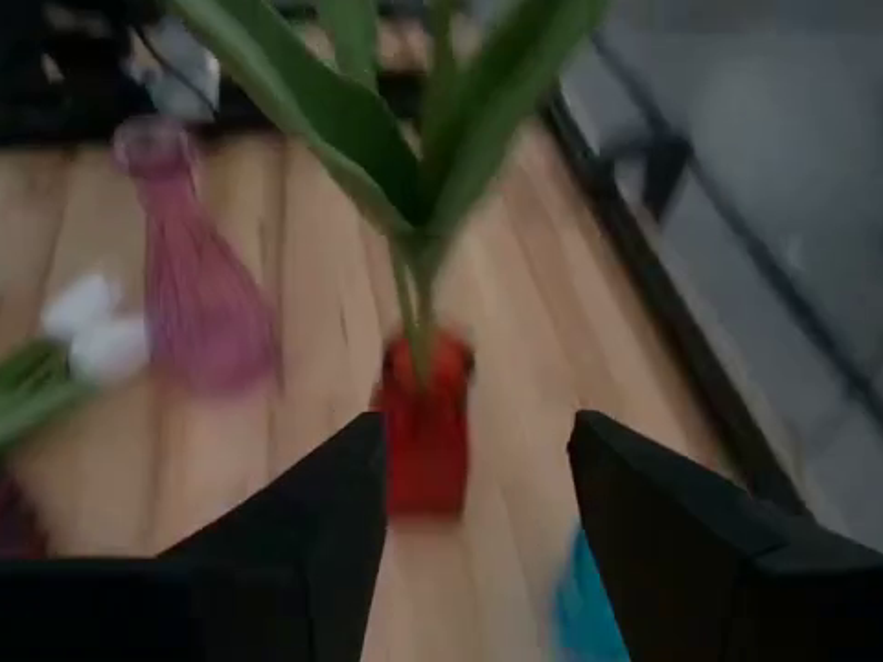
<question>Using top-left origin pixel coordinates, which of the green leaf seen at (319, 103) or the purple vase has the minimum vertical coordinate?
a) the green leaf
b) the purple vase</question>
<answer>a</answer>
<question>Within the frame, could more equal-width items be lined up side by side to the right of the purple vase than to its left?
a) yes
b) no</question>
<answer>a</answer>
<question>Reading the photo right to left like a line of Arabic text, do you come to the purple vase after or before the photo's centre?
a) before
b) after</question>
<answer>b</answer>
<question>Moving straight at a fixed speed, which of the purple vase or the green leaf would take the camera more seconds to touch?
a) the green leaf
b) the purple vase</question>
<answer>b</answer>
